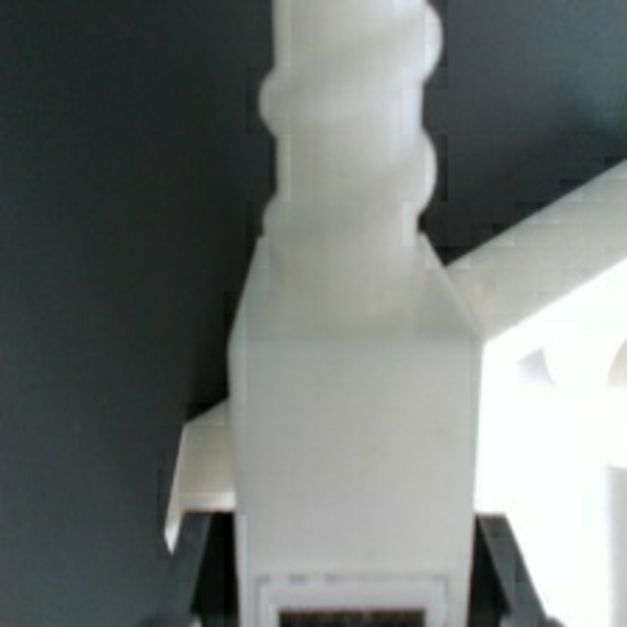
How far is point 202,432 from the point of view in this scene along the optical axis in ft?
0.495

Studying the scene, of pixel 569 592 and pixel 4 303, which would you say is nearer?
pixel 4 303

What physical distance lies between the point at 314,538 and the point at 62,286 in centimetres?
11.4

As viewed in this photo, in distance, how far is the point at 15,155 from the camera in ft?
0.427

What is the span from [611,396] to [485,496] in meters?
0.048

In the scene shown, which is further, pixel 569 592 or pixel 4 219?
pixel 569 592

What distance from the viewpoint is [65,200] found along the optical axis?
135 millimetres

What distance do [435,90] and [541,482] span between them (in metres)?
0.099

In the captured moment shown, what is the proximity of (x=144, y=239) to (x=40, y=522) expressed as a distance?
0.076 meters

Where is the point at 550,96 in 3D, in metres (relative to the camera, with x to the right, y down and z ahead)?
(0.072, -0.037, 0.138)

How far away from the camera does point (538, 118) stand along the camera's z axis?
0.140 metres

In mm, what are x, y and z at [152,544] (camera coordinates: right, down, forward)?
(-63, 50, 168)

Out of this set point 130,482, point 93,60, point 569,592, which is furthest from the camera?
point 569,592

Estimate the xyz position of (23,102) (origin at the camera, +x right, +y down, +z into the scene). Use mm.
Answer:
(-84, -33, 127)

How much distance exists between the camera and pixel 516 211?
147mm

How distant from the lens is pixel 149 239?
14.0 centimetres

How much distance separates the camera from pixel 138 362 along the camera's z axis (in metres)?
0.149

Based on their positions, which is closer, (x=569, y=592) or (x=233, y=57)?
(x=233, y=57)

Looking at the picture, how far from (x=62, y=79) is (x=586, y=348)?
6.36 inches

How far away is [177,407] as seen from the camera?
15.5 centimetres

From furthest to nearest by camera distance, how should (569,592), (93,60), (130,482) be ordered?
(569,592), (130,482), (93,60)

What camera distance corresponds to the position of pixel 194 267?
0.143 metres

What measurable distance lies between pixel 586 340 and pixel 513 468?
0.152 feet
